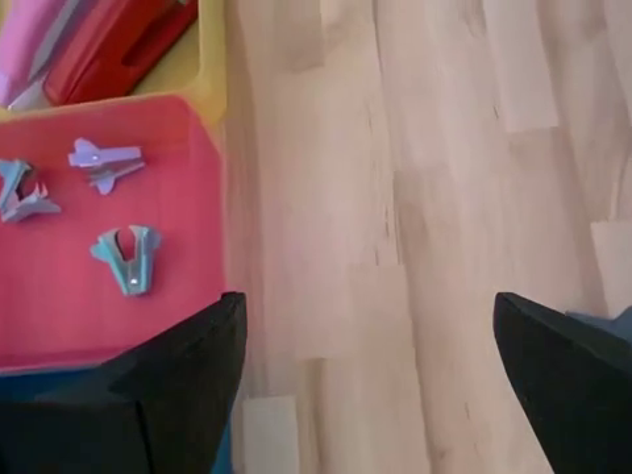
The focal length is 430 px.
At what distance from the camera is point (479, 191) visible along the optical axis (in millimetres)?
325

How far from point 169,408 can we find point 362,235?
0.28m

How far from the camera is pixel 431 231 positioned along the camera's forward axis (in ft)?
1.07

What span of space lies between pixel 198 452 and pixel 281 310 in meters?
0.26

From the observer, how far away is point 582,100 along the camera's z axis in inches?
12.76

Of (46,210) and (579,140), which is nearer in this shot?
(579,140)

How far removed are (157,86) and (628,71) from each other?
0.40 metres

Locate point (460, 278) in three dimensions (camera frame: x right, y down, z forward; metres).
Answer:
(0.108, 0.031, 0.315)

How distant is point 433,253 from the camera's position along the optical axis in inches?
12.68

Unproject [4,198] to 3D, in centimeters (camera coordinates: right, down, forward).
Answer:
(-26.9, -3.4, 37.9)

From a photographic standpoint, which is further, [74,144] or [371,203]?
[74,144]

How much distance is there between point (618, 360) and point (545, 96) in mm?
325

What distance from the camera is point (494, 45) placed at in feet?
1.14

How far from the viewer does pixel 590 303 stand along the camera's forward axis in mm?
294

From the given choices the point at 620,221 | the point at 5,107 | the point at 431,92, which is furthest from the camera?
the point at 5,107

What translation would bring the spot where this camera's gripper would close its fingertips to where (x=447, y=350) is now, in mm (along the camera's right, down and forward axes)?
(80, 63, 197)

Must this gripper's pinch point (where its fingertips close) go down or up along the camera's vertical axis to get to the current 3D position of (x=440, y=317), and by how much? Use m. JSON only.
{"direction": "down", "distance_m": 0.040}

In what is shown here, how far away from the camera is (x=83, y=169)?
357 millimetres

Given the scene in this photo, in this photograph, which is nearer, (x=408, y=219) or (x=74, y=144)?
(x=408, y=219)

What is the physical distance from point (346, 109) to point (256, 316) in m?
0.19

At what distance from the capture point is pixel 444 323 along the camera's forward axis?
31.0 centimetres

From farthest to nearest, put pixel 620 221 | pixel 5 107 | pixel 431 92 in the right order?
pixel 5 107 > pixel 431 92 > pixel 620 221

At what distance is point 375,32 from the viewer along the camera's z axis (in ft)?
1.21

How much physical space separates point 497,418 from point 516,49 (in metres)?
0.29

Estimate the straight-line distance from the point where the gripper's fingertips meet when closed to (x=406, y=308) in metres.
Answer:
0.22

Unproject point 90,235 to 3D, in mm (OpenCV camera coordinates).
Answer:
(-196, -2, 378)

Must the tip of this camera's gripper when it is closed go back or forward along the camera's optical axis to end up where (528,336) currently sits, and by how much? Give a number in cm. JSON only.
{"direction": "back", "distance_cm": 2.1}
